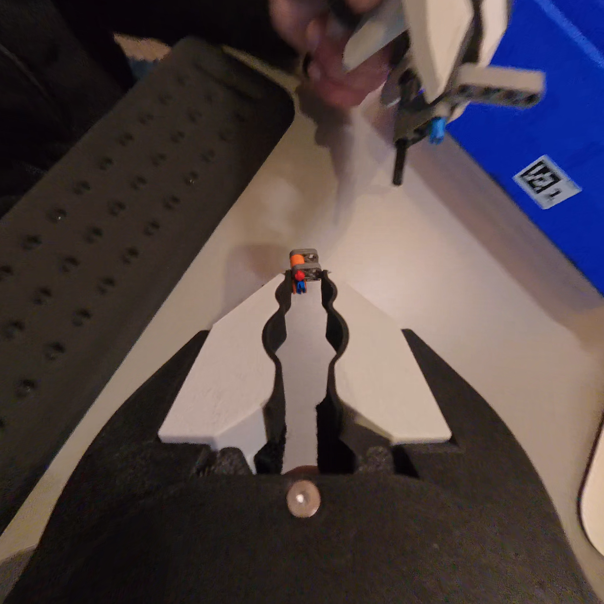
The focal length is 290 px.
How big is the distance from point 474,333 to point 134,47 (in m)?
0.52

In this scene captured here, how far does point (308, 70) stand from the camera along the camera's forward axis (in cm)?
19.8

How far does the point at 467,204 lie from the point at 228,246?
0.698 ft

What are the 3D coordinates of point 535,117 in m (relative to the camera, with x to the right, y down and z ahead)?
(0.173, -0.137, 0.207)

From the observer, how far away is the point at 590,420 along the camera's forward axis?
0.23 m

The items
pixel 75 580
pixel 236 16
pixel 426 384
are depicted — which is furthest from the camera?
pixel 236 16

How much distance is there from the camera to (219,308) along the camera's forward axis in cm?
19.8

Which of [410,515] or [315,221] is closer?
[410,515]

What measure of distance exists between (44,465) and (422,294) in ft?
0.87

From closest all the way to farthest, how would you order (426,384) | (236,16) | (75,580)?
(75,580) < (426,384) < (236,16)

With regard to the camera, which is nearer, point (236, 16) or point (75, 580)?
point (75, 580)

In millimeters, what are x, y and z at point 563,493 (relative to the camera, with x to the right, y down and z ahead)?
(198, 144, 212)

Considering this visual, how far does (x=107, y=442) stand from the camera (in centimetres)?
6.3

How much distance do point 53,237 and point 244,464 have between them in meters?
0.19

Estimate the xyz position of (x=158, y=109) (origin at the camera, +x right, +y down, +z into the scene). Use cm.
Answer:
(-9.8, -13.3, 19.9)

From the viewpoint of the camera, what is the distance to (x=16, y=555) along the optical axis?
15.2cm

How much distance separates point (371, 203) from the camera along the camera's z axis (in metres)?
0.24

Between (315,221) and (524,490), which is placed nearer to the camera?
(524,490)

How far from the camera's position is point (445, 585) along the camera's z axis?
4.0 cm

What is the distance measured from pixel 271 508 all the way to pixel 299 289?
0.11 meters

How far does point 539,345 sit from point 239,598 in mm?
286

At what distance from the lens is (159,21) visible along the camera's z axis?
22.3 centimetres

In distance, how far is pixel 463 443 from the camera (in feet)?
0.20
